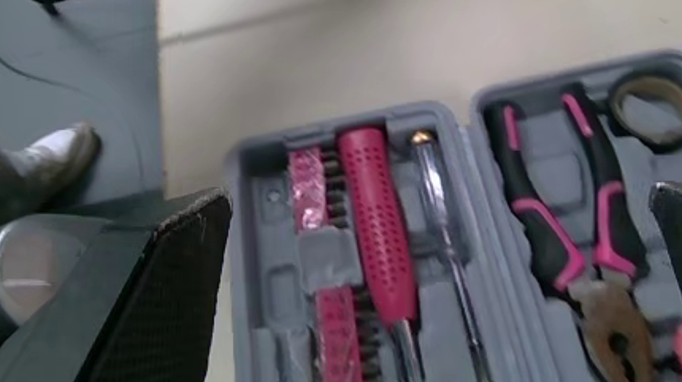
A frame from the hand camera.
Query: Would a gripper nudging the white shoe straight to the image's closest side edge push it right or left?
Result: Left
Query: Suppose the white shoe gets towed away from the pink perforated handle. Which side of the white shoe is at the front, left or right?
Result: Left
